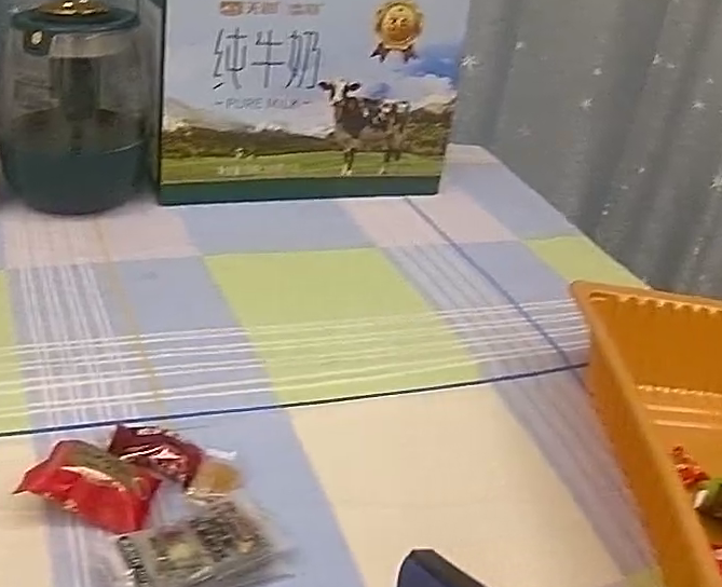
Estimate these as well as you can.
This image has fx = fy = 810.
Input: checking depth order, the spot at (258, 260) or the spot at (218, 374) nearer the camera?
Output: The spot at (218, 374)
Input: Figure out whether the spot at (609, 188) or the spot at (155, 447) is nearer the camera.
Output: The spot at (155, 447)
Input: the spot at (591, 411) further than 40 inches from cam
(Y/N)
Output: N
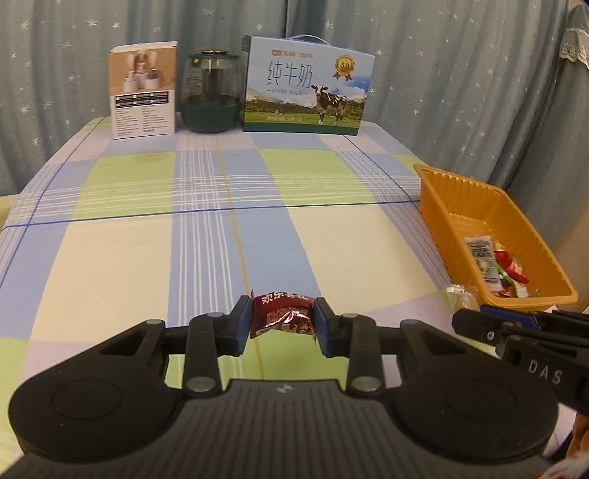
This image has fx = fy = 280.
Input: checking depth order, the spot at (270, 208) or the spot at (297, 41) nearer the camera?
Output: The spot at (270, 208)
Input: Figure out whether the spot at (237, 332) or the spot at (232, 207) is nearer the camera.
Output: The spot at (237, 332)
Input: the spot at (189, 248) further than 5.8 inches from cam
(Y/N)
Output: Y
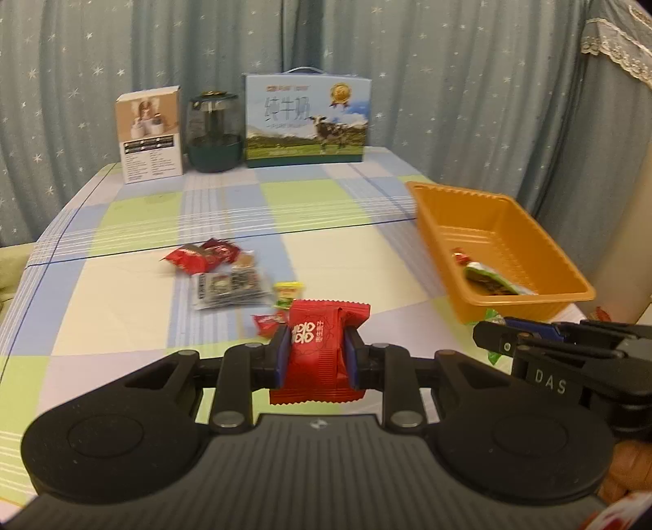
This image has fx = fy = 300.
Input: checking depth order, the spot at (215, 228) or the spot at (192, 92) nearer the camera?
Output: The spot at (215, 228)
Input: Figure out whether the spot at (262, 372) or the spot at (471, 258) is nearer the camera.
Output: The spot at (262, 372)
Input: the spot at (349, 502) further than 2.3 inches from cam
(Y/N)
Output: N
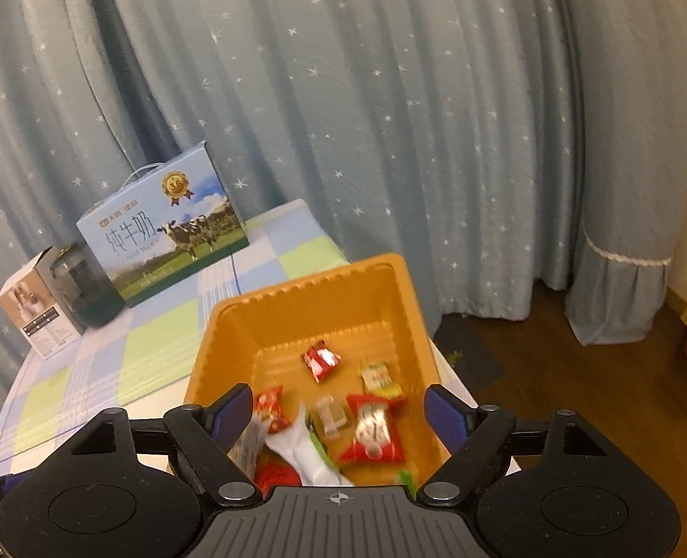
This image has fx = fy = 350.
Input: checking depth order, the spot at (503, 441) or the spot at (180, 124) nearer the camera?
Output: The spot at (503, 441)
Input: Figure out whether the spot at (295, 478) or the spot at (502, 314) is nearer the camera.
Output: The spot at (295, 478)
Input: the spot at (156, 277) further than 49 inches from cam
(Y/N)
Output: N
